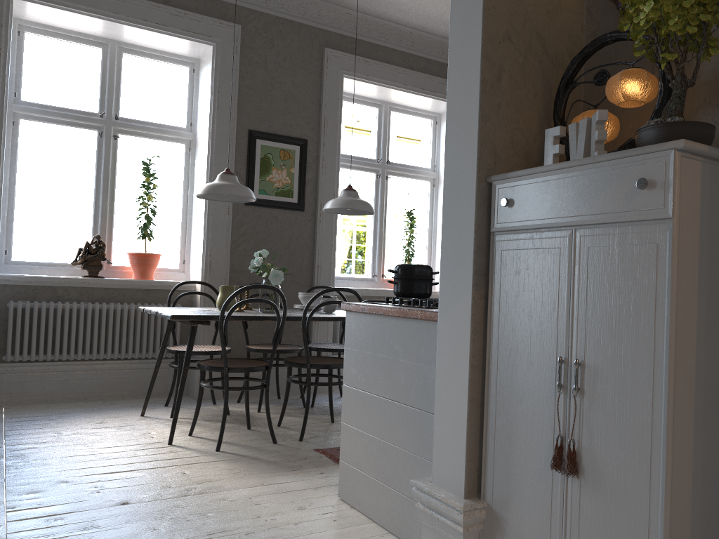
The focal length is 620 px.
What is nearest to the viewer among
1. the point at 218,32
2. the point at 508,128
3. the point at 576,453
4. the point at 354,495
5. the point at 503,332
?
the point at 576,453

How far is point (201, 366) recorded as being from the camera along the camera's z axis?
3.52m

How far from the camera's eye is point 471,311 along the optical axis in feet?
6.33

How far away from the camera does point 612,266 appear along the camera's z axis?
5.07 ft

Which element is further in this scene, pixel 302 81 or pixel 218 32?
pixel 302 81

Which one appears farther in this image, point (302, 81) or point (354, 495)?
point (302, 81)

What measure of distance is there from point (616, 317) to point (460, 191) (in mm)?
683

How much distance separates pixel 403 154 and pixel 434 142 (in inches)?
162

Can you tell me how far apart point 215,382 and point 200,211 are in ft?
4.45

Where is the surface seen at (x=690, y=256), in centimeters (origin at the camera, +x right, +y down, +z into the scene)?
(70, -3, 143)

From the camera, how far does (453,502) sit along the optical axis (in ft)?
6.18

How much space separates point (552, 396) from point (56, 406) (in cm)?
388

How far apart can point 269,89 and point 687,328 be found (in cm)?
438

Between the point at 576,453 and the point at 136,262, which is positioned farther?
the point at 136,262

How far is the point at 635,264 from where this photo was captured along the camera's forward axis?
149 centimetres

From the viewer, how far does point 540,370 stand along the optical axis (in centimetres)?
173

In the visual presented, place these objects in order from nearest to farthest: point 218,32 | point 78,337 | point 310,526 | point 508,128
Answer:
point 508,128, point 310,526, point 78,337, point 218,32

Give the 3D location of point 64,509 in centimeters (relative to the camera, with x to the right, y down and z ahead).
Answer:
(-126, 95, 245)

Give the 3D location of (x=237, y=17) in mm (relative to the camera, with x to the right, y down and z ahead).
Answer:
(-1195, -2023, 4998)

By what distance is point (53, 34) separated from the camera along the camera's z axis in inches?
183

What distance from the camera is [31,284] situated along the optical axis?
4.41 meters

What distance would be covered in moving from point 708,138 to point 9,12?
444 centimetres

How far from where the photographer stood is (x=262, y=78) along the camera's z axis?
5107 millimetres
